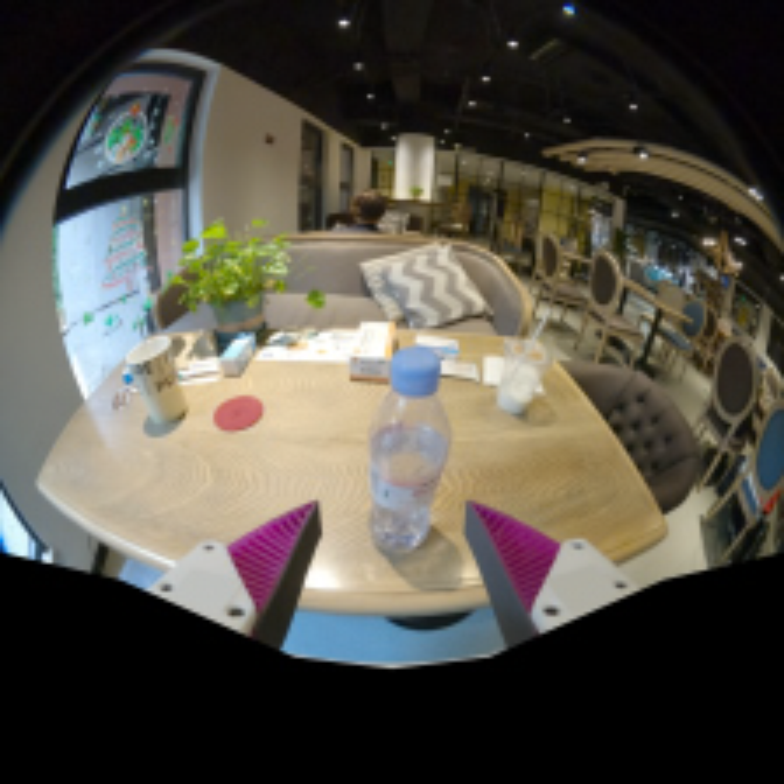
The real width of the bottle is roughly 0.056 m.
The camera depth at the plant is 0.541 m.
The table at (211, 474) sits 0.351 m from the camera.
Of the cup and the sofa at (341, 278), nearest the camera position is the cup.
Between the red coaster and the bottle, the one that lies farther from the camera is the red coaster.
